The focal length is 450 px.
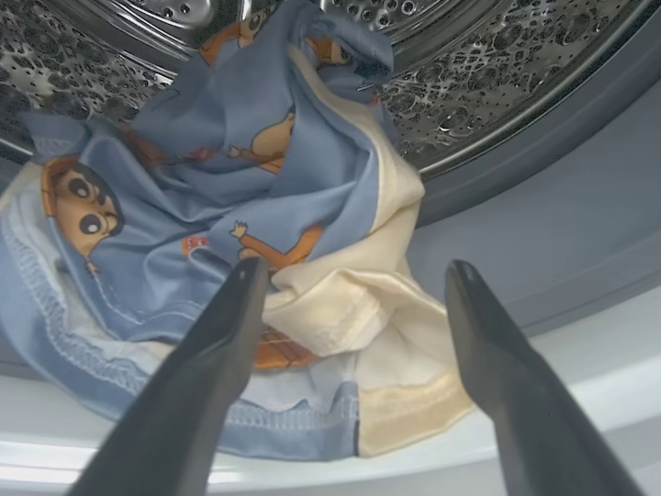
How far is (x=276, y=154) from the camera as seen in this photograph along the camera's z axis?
0.513 feet

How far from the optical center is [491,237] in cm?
17.5

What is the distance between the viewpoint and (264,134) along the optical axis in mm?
155

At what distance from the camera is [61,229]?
0.487 ft

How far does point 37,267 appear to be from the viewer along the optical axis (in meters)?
0.149

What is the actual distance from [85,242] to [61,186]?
2.0 centimetres

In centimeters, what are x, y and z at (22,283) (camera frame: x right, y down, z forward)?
(-9.8, 1.1, 15.0)

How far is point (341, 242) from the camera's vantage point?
13.6 centimetres

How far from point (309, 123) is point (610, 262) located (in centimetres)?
10.2

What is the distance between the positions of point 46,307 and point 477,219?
159 mm

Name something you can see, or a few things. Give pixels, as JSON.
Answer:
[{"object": "grey gasket", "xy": [656, 130]}, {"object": "clothes", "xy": [224, 178]}]

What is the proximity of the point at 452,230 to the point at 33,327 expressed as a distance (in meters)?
0.158

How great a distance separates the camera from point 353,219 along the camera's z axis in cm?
13.5

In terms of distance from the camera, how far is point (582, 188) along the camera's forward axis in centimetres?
14.6

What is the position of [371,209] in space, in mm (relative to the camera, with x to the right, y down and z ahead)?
(12, -11, 136)
